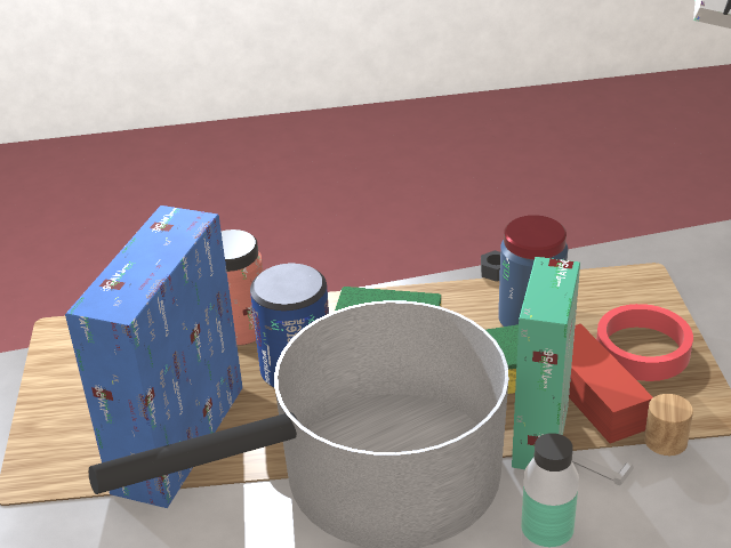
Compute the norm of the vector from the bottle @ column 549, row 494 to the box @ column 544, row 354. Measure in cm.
Straight line: 11.6 centimetres.
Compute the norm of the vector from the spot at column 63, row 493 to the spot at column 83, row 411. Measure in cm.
Straight line: 10.9 centimetres.
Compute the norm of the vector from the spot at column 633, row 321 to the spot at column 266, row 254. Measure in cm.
Straight line: 188.4 centimetres.
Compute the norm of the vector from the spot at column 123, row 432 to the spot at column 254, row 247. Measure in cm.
Straight line: 25.5 centimetres.
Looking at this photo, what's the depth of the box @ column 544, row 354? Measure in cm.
It's roughly 94.4 centimetres from the lens.
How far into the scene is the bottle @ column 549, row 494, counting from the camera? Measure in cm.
Roughly 90.4 centimetres from the viewpoint.
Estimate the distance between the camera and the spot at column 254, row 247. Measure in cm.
Looks like 113.7 centimetres.
